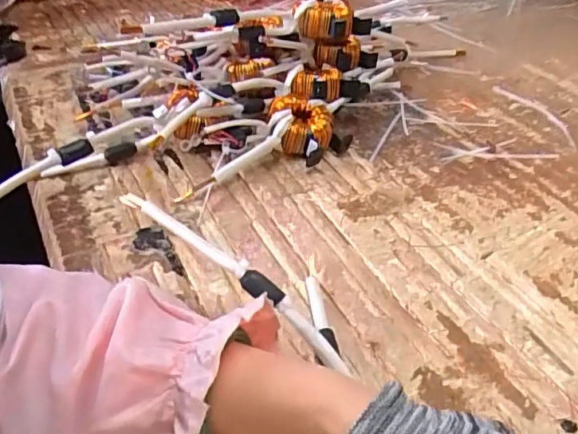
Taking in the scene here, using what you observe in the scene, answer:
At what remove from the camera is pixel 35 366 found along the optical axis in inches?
10.98

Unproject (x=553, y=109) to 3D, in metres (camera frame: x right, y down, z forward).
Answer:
(0.332, -0.135, 0.631)

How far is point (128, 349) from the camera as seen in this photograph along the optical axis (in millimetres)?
271

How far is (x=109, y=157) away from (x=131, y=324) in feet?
0.879

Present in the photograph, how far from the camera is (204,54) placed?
59.0cm

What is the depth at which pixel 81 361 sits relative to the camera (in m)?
0.280

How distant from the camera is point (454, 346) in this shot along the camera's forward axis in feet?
1.249

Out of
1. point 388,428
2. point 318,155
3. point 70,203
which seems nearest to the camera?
point 388,428

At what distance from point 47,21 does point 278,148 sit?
1.603 ft

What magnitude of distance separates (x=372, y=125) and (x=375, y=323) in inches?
10.85

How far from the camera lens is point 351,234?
46.2 centimetres

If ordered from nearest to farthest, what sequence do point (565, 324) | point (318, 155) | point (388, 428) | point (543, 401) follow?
point (388, 428)
point (543, 401)
point (565, 324)
point (318, 155)

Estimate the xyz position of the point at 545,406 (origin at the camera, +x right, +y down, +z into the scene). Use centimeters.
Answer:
(17.3, 12.7, 35.0)

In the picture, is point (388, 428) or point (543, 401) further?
point (543, 401)

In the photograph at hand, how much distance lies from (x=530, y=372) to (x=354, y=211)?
0.648 ft

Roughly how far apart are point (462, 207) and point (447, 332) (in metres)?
0.151

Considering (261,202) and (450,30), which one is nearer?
(261,202)

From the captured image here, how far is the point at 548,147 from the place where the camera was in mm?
574

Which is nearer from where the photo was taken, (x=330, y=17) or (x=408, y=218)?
(x=408, y=218)

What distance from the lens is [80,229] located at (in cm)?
44.4

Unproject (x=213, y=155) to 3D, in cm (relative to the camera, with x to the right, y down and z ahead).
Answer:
(-7.8, -6.4, 53.5)

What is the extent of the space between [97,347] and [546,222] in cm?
40.5

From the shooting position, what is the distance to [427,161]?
0.545 m
